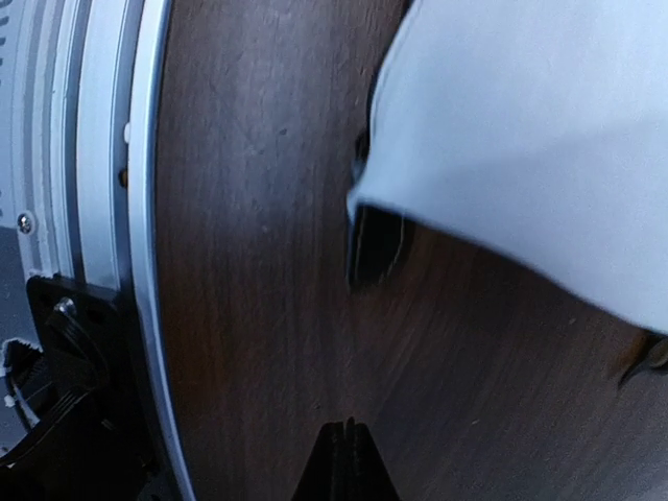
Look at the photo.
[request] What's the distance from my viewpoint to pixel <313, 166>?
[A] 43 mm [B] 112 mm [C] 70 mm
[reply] B
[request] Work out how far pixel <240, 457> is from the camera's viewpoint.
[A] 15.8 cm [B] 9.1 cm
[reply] A
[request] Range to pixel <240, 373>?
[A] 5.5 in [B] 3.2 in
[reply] A
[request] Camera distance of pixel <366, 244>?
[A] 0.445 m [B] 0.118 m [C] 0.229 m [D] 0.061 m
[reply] B
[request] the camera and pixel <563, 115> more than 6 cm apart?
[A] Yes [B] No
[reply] A
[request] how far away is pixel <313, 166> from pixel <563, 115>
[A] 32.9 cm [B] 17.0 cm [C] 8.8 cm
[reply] C
